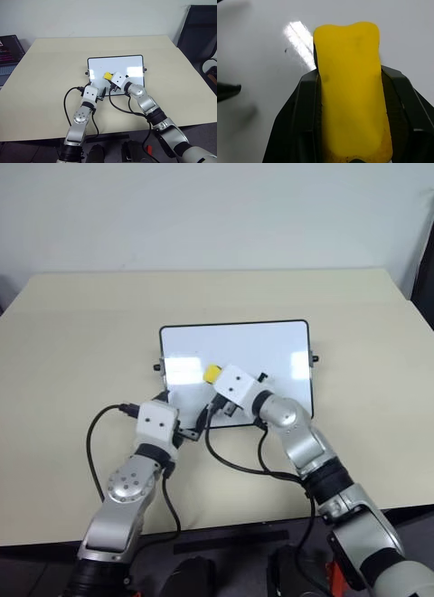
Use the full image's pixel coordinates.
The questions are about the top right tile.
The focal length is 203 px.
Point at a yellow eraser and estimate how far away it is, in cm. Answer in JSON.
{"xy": [350, 87], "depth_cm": 8.6}
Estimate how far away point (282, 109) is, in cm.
7.1
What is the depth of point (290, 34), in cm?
13.1
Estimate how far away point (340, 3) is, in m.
0.140
